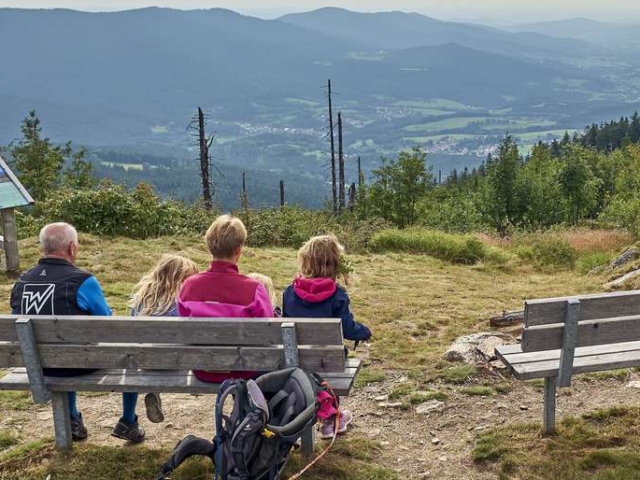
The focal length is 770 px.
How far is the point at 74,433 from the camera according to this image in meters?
6.32

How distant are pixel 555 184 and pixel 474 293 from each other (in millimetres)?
40131

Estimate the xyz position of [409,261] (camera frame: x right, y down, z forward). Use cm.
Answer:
(202, 49, 1707)

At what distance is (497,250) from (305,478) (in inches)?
548

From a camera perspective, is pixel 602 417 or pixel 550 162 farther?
pixel 550 162

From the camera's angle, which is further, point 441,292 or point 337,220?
point 337,220

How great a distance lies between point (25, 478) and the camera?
5720 millimetres

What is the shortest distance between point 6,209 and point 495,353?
27.4 ft

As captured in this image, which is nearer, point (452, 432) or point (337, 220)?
point (452, 432)

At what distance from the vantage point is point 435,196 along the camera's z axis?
53.5 metres

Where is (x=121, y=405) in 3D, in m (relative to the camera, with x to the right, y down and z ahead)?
(-1.76, 1.49, 7.08)

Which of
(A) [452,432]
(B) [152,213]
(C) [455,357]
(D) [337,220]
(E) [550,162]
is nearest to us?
(A) [452,432]

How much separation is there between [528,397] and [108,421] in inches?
146

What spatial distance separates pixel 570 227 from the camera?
28.9 m

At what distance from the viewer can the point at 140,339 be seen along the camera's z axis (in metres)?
5.43

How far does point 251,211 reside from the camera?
73.2 ft

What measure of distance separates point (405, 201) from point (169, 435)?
36.6m

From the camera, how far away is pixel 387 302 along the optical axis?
11.1m

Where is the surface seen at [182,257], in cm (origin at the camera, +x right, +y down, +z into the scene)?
(-108, 14, 628)

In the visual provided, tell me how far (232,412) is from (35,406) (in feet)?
9.87

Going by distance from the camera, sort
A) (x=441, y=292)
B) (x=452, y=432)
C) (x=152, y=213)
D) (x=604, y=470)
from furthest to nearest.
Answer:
(x=152, y=213), (x=441, y=292), (x=452, y=432), (x=604, y=470)

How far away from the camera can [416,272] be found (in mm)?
15442

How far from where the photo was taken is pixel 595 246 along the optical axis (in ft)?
63.0
